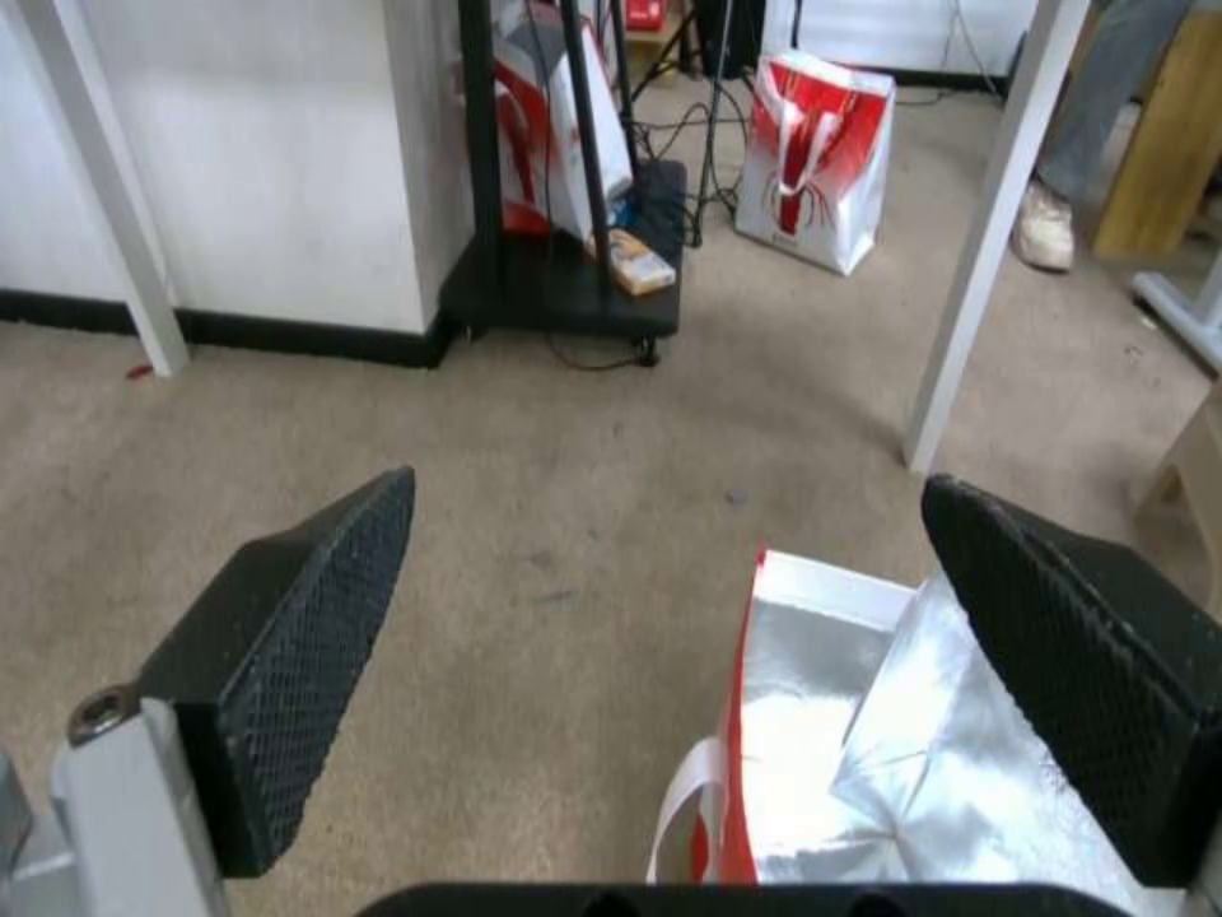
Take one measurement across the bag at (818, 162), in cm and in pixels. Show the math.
Real span ≈ 29.9 cm
Edge pixels: (746, 151), (885, 172)
Span in pixels = √((885 - 746)² + (172 - 151)²) = 141 px
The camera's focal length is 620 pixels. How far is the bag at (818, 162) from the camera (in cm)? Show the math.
Distance from the camera = focal length × real span / span in pixels = 620 × 29.9 / 141 = 131.5 cm
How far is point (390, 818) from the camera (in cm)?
57.0
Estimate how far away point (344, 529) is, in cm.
9.0
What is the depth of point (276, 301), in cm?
104.0
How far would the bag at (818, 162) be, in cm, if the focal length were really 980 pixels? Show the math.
Distance from the camera = focal length × real span / span in pixels = 980 × 29.9 / 141 = 207.8 cm
